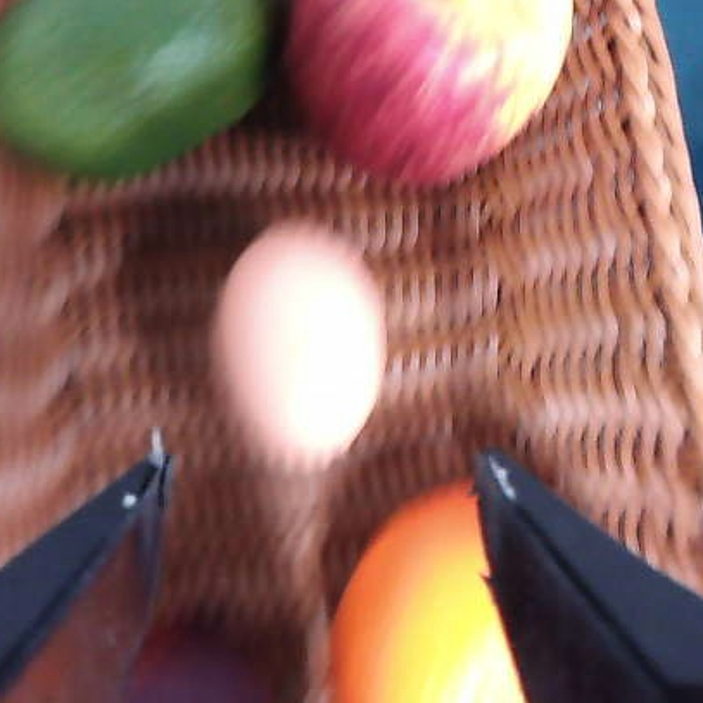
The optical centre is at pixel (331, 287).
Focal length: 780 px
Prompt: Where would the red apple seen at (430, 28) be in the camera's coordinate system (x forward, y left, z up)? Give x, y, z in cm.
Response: [17.7, -2.2, 5.8]

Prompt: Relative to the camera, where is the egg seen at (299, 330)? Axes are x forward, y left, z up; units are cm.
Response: [19.7, 0.8, -1.1]

